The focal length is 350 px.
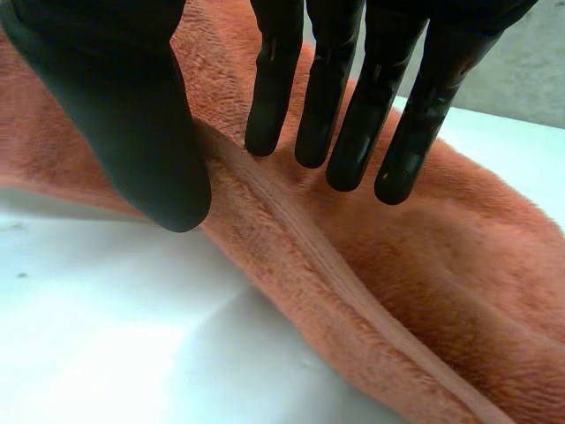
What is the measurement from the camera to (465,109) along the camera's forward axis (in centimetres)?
62.1

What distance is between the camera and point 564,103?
53.4 centimetres

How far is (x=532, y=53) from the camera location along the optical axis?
53.8cm

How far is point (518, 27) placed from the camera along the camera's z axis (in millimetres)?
539

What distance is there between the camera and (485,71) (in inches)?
23.00

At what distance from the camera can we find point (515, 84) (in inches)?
22.23

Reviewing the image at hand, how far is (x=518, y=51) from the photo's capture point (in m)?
0.548
